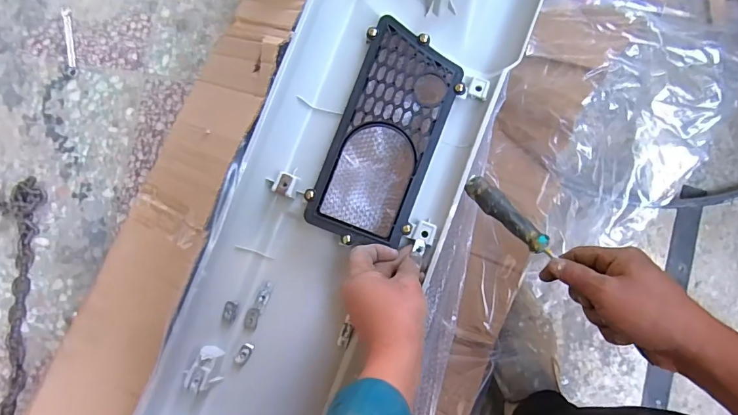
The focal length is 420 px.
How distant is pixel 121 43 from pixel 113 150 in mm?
172

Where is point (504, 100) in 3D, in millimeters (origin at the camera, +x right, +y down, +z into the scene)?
(185, -146, 560)

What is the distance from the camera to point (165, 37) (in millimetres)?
665

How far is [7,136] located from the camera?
2.133 ft

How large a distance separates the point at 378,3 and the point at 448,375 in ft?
1.626

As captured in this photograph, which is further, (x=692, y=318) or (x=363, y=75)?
(x=363, y=75)

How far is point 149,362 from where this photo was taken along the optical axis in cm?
45.3

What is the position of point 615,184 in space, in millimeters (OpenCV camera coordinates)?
(335, -31, 554)

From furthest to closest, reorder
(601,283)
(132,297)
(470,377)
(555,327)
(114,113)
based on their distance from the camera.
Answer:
(114,113) → (555,327) → (470,377) → (132,297) → (601,283)

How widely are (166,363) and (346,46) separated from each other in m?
0.440

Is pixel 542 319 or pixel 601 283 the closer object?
pixel 601 283

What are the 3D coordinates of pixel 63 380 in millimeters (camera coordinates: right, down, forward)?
(-337, 192, 477)

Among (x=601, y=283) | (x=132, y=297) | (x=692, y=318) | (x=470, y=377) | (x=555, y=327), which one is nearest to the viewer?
(x=692, y=318)

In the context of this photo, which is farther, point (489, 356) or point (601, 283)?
point (489, 356)

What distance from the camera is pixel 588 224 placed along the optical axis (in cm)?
55.8

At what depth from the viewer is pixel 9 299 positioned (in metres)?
0.606

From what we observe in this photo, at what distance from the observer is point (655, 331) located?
33.5 centimetres

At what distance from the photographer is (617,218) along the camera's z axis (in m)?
0.579

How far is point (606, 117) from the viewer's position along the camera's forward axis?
49.8cm

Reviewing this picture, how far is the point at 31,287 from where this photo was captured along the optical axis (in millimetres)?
612

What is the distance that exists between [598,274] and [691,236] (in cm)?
34.9

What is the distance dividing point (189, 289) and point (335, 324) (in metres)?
0.176

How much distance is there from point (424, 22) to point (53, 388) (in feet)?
2.033
